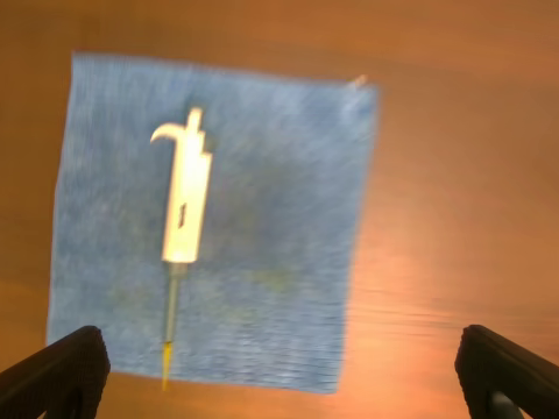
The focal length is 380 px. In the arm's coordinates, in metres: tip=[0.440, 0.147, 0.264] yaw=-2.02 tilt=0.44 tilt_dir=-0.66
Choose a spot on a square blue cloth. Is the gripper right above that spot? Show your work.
Square blue cloth: at (281, 234)
Spot straight below the gripper: (264, 237)
Offset right in the image: about 0.015 m
Offset up in the image: about 0.003 m
Image right, in the arm's axes = (cos(yaw), sin(yaw)) = (cos(-2.02), sin(-2.02)) = (-0.434, -0.901)
Image up, in the arm's axes = (-sin(yaw), cos(yaw)) = (0.901, -0.434)
Move = offset right * image right + offset up * image up = 0.015 * (-0.434, -0.901) + 0.003 * (0.901, -0.434) = (-0.004, -0.015) m
Goal = tip + move = (0.440, 0.147) + (-0.004, -0.015) = (0.436, 0.132) m
Distance to move = sqrt((-0.004)^2 + (-0.015)^2) = 0.016 m
Lined up (within 0.02 m)? 0.016 < 0.02, so yes
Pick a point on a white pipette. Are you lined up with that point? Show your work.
White pipette: at (185, 210)
Spot straight below the gripper: (264, 237)
Offset right in the image: about -0.072 m
Offset up in the image: about 0.027 m
Image right, in the arm's axes = (cos(yaw), sin(yaw)) = (cos(-2.02), sin(-2.02)) = (-0.434, -0.901)
Image up, in the arm's axes = (-sin(yaw), cos(yaw)) = (0.901, -0.434)
Move = offset right * image right + offset up * image up = -0.072 * (-0.434, -0.901) + 0.027 * (0.901, -0.434) = (0.056, 0.053) m
Goal = tip + move = (0.440, 0.147) + (0.056, 0.053) = (0.496, 0.200) m
Distance to move = sqrt(0.056^2 + 0.053^2) = 0.077 m
Lined up (within 0.02 m)? 0.077 >= 0.02, so no
